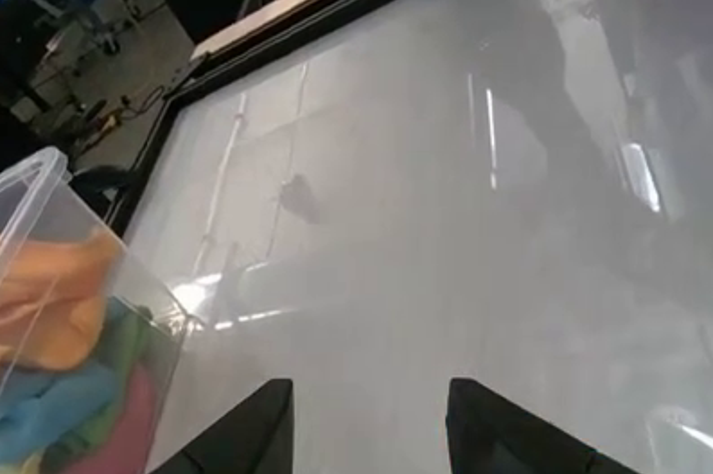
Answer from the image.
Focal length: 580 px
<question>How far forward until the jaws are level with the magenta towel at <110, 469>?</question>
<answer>0.202 m.</answer>
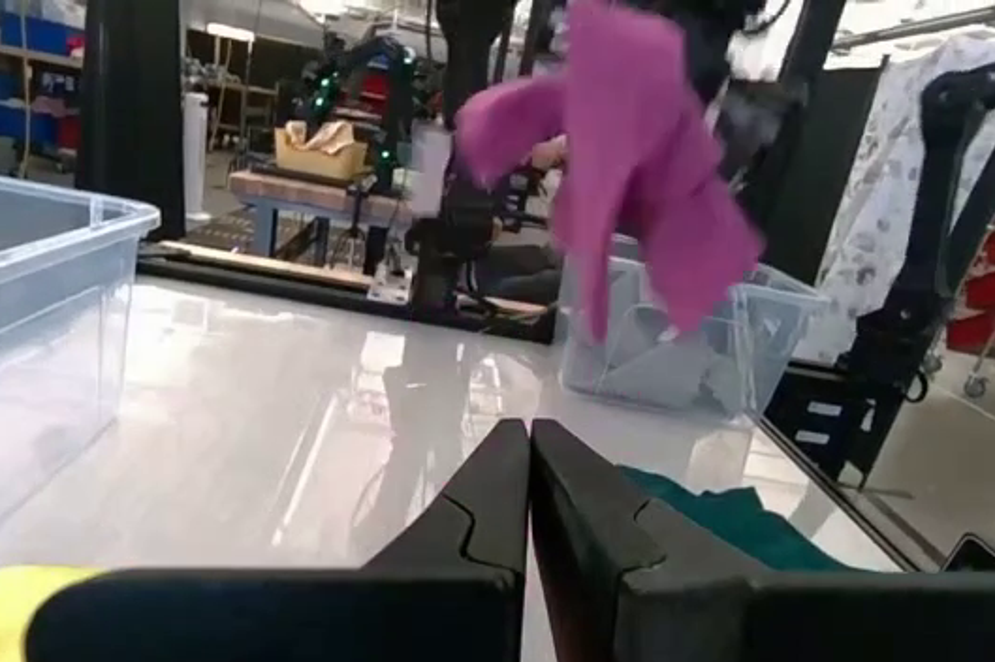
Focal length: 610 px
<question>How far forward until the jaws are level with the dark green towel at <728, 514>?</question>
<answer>0.242 m.</answer>
